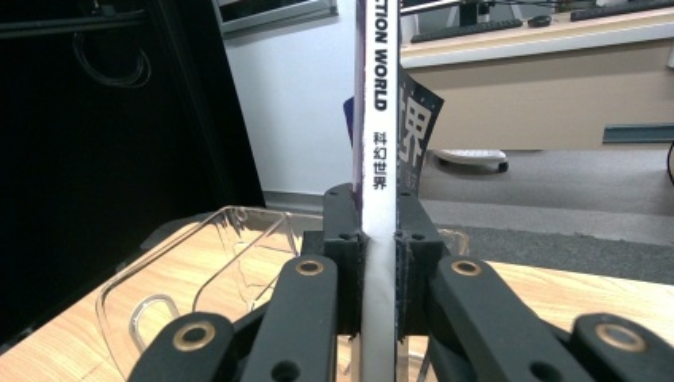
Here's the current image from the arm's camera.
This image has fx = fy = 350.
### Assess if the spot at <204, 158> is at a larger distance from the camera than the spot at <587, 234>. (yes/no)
Yes

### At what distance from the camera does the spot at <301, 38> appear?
1.54 metres

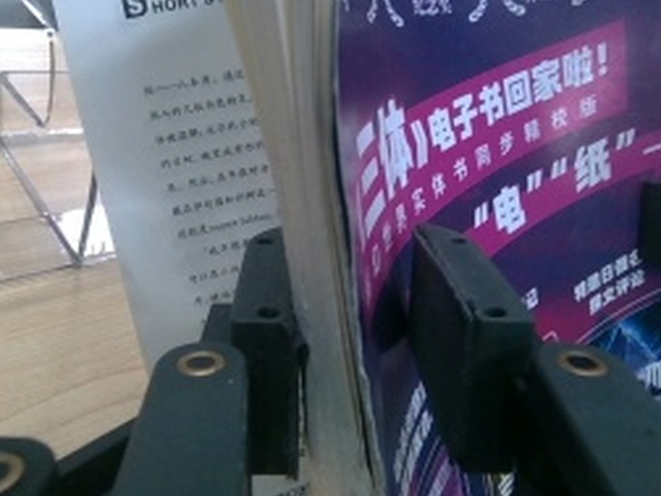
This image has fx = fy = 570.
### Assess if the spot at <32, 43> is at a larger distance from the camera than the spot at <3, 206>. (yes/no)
Yes

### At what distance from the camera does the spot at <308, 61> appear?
0.08 metres

